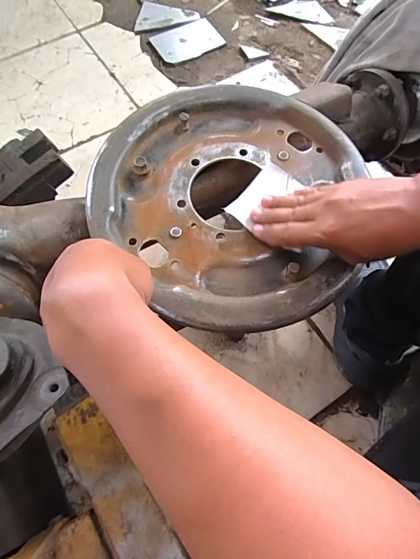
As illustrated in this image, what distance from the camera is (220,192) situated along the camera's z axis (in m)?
0.436

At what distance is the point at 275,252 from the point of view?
1.184 feet

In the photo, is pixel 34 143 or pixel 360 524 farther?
pixel 34 143

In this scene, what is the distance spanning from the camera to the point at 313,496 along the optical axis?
5.12 inches

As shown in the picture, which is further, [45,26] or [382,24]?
[45,26]

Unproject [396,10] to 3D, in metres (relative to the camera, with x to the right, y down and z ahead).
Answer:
(0.239, -0.345, 0.456)

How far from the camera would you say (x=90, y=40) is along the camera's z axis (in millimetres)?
1004

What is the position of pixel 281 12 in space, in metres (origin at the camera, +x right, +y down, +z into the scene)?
(0.213, -0.796, 1.058)

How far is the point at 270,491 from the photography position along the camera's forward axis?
129 mm

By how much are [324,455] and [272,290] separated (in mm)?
213

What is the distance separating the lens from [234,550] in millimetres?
128

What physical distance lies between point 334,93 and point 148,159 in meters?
0.252

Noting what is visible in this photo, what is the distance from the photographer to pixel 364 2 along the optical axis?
1083mm

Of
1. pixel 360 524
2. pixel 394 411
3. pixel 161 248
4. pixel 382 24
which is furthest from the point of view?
pixel 394 411

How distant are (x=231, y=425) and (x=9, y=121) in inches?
39.68

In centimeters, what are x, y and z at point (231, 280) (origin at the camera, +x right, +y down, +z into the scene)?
(2.2, 0.1, 35.3)

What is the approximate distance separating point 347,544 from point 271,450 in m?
0.037

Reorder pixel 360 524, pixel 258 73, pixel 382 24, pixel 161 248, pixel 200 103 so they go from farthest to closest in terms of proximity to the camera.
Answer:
pixel 258 73 > pixel 382 24 > pixel 200 103 > pixel 161 248 > pixel 360 524

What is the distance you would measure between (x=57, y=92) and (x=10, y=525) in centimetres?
94.8

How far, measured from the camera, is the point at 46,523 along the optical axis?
449 millimetres

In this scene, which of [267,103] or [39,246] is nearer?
[39,246]

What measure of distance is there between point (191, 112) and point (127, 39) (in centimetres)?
79.5

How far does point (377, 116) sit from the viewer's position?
465 mm
